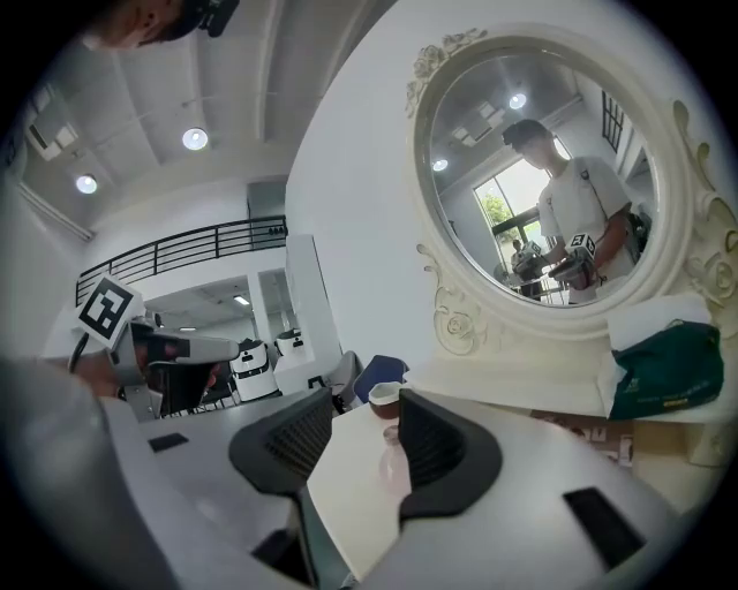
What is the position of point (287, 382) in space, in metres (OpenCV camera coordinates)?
(-0.646, 0.651, 1.218)

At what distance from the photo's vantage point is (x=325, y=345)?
4.604 feet

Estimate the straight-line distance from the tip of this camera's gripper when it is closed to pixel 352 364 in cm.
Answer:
106.8

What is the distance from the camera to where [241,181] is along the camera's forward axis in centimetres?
311.0

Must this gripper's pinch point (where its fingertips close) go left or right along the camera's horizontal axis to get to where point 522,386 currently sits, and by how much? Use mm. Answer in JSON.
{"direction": "right", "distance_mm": 253}

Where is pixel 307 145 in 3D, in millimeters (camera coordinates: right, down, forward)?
(-585, -1429, 1259)

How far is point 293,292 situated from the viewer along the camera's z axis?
171.1 cm

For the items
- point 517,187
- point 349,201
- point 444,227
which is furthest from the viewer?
point 349,201

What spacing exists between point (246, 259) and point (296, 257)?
88.48 inches

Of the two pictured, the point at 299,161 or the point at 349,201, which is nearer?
the point at 349,201

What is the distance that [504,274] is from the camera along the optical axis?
0.968 feet

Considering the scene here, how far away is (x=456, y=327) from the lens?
1.267 ft

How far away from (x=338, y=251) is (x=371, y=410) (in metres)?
0.87

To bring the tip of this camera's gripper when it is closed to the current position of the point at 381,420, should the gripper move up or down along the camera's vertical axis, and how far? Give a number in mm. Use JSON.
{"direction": "down", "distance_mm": 255}

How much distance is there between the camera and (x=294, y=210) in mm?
2228

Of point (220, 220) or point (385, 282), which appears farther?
point (220, 220)

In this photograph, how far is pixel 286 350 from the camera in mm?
2319

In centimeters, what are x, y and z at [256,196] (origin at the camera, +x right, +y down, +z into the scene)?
(-279.6, -253.3, 347.9)

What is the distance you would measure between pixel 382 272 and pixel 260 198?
4610 mm

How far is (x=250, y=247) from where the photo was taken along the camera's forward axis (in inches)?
121.45

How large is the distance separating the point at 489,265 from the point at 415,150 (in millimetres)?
342

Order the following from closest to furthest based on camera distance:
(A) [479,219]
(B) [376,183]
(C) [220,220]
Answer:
(A) [479,219], (B) [376,183], (C) [220,220]

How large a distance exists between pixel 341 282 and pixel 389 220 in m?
0.61

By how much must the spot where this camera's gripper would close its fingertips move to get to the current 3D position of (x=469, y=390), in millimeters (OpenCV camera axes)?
(189, 113, 165)

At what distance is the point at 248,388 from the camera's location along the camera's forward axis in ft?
6.39

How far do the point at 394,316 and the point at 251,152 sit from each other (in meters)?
5.23

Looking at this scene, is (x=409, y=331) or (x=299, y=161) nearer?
(x=409, y=331)
